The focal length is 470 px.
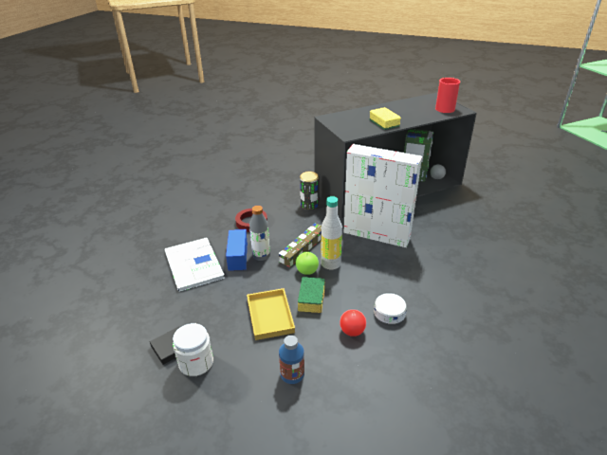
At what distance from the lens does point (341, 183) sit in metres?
1.559

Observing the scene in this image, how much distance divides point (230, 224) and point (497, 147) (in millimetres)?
1223

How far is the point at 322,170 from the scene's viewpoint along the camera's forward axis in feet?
5.502

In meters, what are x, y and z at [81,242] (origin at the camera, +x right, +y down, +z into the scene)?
(-0.732, 0.048, 1.553)

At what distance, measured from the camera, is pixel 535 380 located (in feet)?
3.583

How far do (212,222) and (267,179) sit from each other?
33.5 centimetres

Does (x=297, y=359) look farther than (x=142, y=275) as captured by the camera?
No

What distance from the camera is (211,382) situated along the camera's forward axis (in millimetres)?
1103

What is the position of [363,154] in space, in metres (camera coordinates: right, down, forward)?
(0.176, -0.212, 1.376)

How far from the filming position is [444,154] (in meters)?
1.846

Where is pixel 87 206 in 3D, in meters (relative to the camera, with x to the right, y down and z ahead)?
(-0.791, -0.078, 1.729)

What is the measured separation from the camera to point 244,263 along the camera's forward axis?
1.409 m

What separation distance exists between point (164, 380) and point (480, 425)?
28.13 inches

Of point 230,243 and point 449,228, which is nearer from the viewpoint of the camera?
point 230,243

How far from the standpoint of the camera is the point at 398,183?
1381 mm

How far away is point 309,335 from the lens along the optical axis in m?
1.214

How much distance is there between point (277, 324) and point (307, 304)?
96mm

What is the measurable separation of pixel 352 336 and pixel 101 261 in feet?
2.691

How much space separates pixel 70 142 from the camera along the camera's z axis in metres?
2.167

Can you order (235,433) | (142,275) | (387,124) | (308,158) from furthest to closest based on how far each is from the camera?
(308,158) > (387,124) > (142,275) > (235,433)

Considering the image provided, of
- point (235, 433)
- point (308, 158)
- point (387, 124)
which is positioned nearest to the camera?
point (235, 433)

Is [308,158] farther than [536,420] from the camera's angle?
Yes

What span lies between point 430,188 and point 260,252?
0.733m
